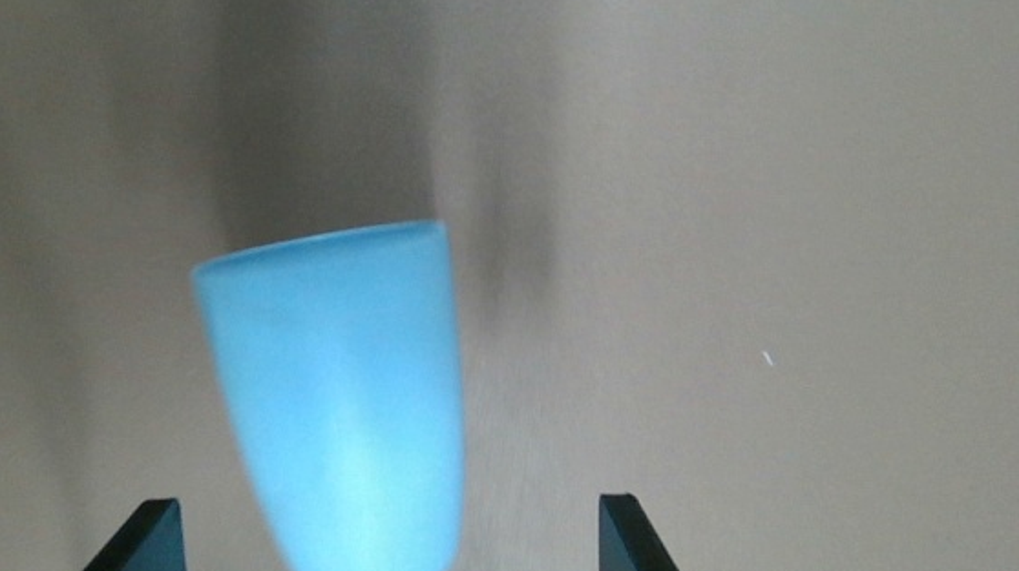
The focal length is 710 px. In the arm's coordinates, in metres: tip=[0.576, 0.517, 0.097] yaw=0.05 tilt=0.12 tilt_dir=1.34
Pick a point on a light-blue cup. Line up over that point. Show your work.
Light-blue cup: at (331, 329)
Spot straight below the gripper: (394, 486)
Error right in the picture ≈ -0.014 m
Error up in the picture ≈ 0.041 m
Picture right, in the arm's axes = (cos(yaw), sin(yaw)) = (cos(0.05), sin(0.05)) = (0.999, 0.050)
Picture up, in the arm's axes = (-sin(yaw), cos(yaw)) = (-0.050, 0.999)
Move = error right · picture right + error up · picture up = -0.014 · (0.999, 0.050) + 0.041 · (-0.050, 0.999) = (-0.016, 0.040) m
Goal = tip + move = (0.576, 0.517) + (-0.016, 0.040) = (0.560, 0.557) m
Length of the move = √((-0.016)² + 0.040²) = 0.043 m
Lined up already (within 0.02 m)? 0.043 ≥ 0.02, so no
